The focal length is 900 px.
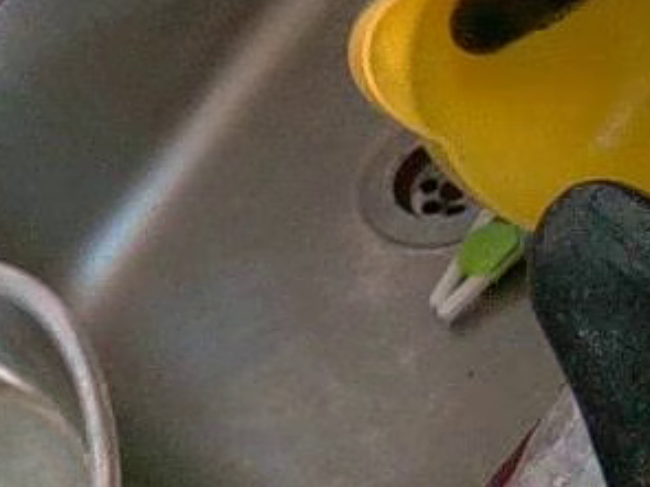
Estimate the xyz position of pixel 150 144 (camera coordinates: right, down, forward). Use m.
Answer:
(-0.092, -0.052, 0.455)

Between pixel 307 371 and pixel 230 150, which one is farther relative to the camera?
pixel 230 150

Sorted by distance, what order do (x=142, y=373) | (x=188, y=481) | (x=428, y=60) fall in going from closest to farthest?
(x=428, y=60), (x=188, y=481), (x=142, y=373)

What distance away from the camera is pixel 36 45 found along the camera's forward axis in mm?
398

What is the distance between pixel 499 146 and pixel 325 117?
170 mm

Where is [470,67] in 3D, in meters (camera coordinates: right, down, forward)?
(0.047, -0.058, 0.298)

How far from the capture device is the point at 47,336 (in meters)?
0.18

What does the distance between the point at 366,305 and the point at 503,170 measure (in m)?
0.11

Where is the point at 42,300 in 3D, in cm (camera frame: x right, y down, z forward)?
(-6.1, 1.3, 18.5)

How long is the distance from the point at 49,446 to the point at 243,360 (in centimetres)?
19.9

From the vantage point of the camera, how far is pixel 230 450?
363mm

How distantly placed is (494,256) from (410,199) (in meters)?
0.06

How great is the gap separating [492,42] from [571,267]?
20.3 centimetres

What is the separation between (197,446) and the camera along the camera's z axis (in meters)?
0.37

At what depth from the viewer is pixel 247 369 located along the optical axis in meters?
0.39

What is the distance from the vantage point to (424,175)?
0.42m

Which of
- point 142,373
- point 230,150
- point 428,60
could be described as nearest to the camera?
point 428,60

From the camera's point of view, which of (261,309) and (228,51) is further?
(228,51)

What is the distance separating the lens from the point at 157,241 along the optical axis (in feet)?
1.46

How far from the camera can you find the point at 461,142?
297 millimetres

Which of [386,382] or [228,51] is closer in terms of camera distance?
[386,382]

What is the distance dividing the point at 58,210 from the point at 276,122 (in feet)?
0.41

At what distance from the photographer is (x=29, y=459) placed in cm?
19.9
